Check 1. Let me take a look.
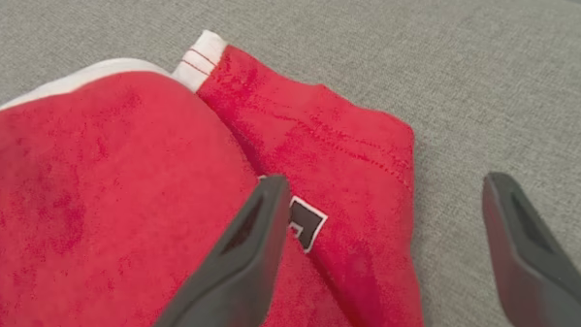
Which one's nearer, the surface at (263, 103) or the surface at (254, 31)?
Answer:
the surface at (263, 103)
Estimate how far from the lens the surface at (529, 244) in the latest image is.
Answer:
0.082 m
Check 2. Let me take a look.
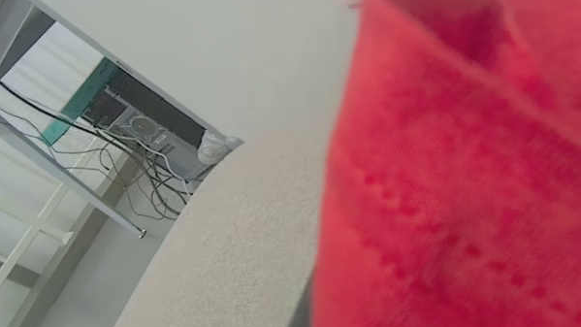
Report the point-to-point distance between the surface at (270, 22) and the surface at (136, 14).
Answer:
0.236 m
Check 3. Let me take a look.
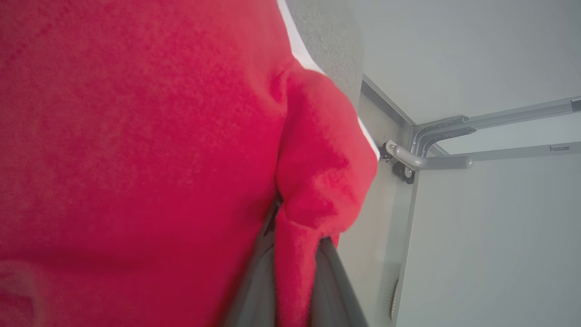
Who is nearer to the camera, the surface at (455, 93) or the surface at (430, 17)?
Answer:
the surface at (430, 17)
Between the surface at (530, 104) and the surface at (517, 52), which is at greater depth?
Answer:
the surface at (530, 104)
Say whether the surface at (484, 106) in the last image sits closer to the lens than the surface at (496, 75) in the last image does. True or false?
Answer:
false
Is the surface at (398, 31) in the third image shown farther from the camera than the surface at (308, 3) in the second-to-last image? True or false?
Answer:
false
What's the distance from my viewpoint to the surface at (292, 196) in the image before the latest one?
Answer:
0.407 m
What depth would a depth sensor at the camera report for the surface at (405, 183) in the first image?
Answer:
0.139 m
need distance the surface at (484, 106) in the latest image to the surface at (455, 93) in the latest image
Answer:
0.093 m
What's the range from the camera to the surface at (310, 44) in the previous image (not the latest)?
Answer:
0.751 m
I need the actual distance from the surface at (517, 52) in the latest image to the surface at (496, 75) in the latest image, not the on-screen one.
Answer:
0.065 m
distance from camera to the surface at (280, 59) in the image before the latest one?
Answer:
0.799 m
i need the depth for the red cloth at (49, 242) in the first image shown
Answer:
0.158 m
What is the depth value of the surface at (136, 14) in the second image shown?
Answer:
0.832 m
